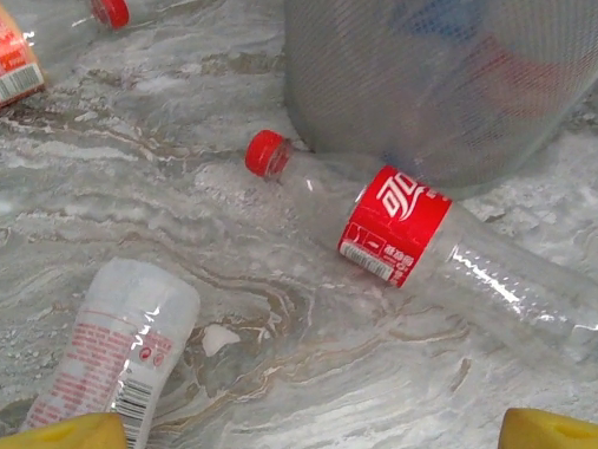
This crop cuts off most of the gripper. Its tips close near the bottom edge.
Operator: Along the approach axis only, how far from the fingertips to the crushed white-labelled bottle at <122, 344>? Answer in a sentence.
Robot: The forward distance from the fingertips along the gripper's pointing direction to the crushed white-labelled bottle at <122, 344> is 4.2 inches.
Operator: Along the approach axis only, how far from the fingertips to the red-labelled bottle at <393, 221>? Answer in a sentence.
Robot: The forward distance from the fingertips along the gripper's pointing direction to the red-labelled bottle at <393, 221> is 6.9 inches.
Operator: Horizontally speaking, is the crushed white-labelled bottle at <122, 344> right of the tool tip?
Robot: no
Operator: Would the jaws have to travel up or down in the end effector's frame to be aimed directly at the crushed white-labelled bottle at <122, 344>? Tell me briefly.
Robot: Go down.
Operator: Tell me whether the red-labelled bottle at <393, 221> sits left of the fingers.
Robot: no
